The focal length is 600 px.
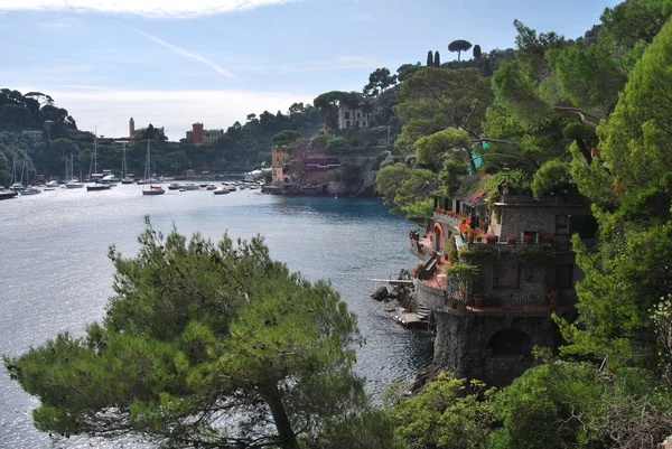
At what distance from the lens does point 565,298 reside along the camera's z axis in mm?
27578

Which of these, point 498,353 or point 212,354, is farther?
point 498,353

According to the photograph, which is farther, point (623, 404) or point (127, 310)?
point (127, 310)

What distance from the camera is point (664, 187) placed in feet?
50.1

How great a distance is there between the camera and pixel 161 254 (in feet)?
56.6

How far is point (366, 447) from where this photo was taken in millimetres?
14352

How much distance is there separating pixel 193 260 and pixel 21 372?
5.09 meters

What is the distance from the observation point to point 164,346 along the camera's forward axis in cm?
1402

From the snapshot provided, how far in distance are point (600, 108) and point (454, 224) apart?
10827mm

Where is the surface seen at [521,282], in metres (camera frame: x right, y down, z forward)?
(8.56, 2.69, 27.89)

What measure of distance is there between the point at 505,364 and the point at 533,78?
14.2 m

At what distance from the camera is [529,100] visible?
2709 cm

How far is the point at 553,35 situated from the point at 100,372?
2690cm

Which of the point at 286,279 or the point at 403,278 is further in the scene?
the point at 403,278

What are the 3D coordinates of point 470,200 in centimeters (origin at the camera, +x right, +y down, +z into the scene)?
(731, -127, 3272)

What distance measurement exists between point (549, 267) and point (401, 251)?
111ft

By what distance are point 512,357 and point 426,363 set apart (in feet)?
18.2

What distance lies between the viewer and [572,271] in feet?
91.6

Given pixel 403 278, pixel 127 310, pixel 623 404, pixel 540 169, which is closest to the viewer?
pixel 623 404

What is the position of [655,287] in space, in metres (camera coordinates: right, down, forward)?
(7.86, 1.54, 14.85)

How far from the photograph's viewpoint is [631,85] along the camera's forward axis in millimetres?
17188

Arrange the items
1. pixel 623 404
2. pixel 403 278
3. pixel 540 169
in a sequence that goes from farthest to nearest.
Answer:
pixel 403 278 > pixel 540 169 > pixel 623 404

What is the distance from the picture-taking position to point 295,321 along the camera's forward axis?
1445 centimetres
